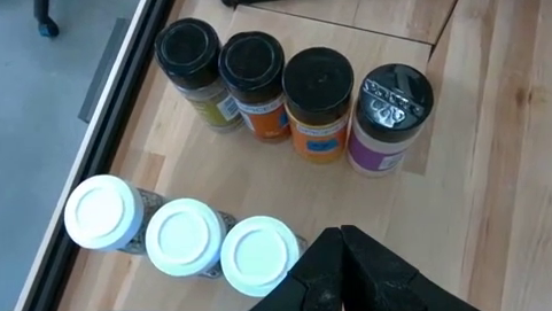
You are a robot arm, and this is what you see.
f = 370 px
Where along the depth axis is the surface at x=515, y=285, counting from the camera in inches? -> 12 inches
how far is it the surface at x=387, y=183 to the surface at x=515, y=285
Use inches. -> 6 inches
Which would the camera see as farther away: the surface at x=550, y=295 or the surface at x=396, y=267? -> the surface at x=550, y=295
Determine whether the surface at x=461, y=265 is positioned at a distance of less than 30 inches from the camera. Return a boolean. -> true
